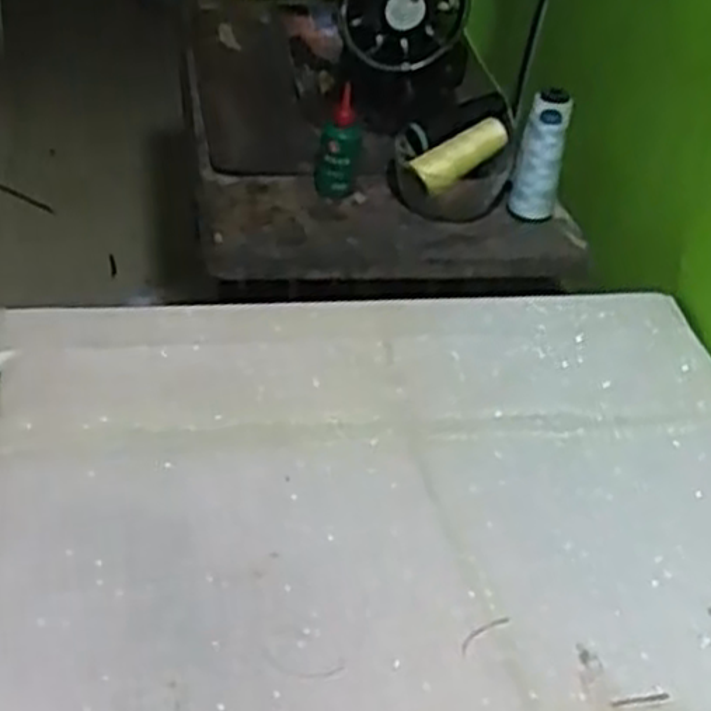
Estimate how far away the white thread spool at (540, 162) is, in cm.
108.4
